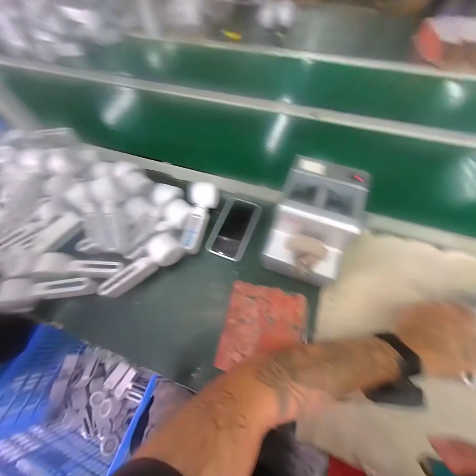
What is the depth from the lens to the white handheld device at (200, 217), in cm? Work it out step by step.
Edge pixels: (205, 182), (193, 254)
True size across the line of sight ≈ 16.3 cm
Size in the image = √((205 - 193)² + (254 - 182)²) = 73 px
Focal length ≈ 210 px
Depth = focal length · true size / size in the image = 210 · 16.3 / 73 = 46.9 cm
